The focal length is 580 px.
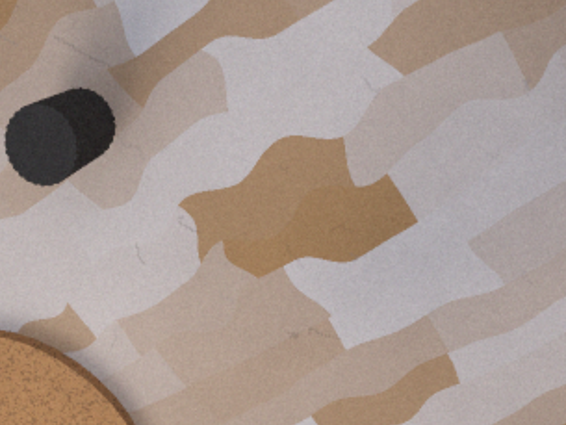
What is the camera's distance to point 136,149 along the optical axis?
0.470ft

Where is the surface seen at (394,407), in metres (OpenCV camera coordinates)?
(0.033, 0.057, 0.161)

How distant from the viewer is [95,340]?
0.543 feet

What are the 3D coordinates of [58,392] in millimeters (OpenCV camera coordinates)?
(-73, 57, 170)

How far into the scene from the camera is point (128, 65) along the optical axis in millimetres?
136

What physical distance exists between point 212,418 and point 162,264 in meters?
0.054

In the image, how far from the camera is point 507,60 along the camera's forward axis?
125 millimetres

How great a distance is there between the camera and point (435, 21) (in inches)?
4.88

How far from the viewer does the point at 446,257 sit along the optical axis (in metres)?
0.143

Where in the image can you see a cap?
(58, 136)

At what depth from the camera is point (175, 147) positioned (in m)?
0.142

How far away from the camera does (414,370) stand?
0.156 m
